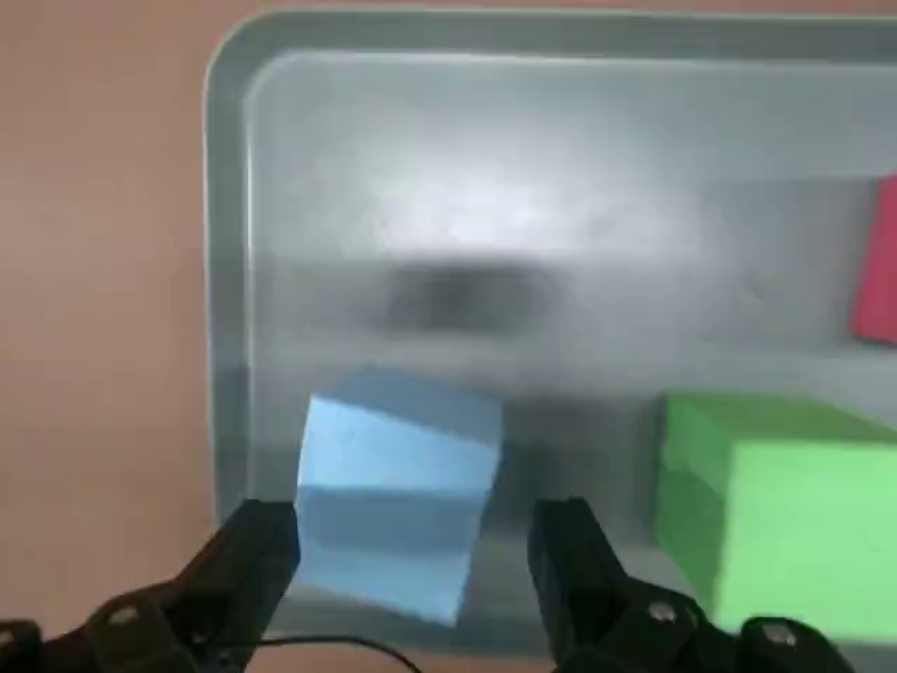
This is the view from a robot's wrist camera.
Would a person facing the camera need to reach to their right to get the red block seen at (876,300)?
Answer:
No.
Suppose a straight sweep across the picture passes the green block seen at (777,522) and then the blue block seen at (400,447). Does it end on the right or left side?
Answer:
Left.
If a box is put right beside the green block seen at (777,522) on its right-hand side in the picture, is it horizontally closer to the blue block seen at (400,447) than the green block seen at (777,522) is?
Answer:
No.
